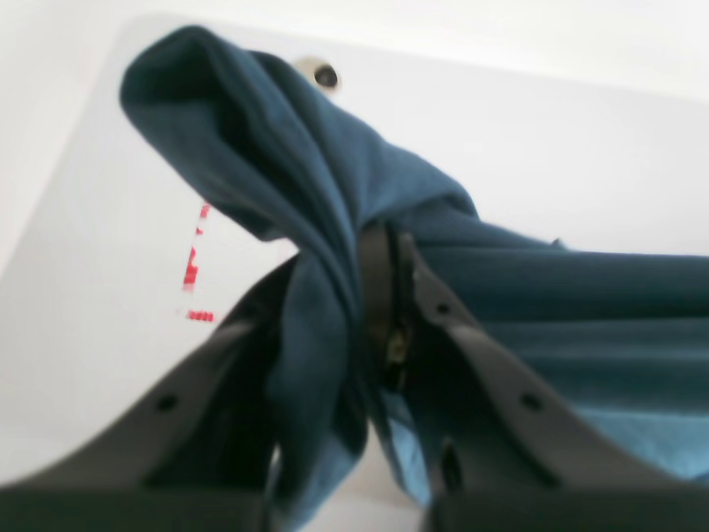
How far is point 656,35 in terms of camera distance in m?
0.500

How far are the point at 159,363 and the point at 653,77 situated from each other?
677 mm

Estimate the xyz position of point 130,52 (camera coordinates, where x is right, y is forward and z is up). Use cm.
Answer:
(-25.7, 46.0, 24.4)

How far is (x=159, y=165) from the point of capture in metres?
0.391

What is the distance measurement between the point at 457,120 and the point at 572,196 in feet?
0.506

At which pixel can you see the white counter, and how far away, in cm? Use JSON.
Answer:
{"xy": [538, 147], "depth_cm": 46.8}

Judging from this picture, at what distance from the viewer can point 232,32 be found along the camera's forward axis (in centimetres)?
50.9

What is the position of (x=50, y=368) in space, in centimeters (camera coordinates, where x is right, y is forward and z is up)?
(-22.6, 29.6, -7.6)

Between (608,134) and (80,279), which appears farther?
(608,134)

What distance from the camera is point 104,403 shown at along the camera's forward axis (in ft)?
0.944

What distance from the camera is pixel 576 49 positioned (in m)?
0.518

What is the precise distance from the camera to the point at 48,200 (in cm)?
36.2

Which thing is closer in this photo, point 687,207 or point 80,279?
point 80,279

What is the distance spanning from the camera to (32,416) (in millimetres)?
280

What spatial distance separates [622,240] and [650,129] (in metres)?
0.201

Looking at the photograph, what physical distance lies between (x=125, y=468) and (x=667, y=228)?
0.528 m

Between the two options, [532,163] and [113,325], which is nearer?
[113,325]

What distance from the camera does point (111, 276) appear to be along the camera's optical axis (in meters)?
0.333
